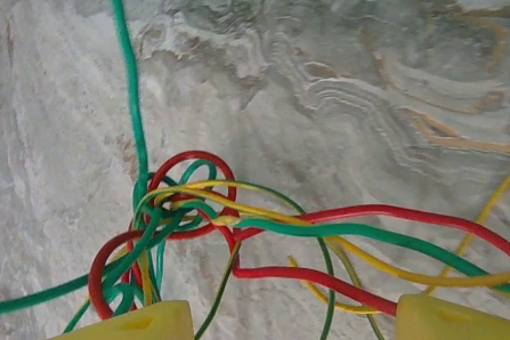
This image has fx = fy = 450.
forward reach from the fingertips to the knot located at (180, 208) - 7.9 centimeters
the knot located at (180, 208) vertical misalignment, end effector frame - Down by 2.3 centimeters
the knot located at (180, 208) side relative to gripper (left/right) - Left
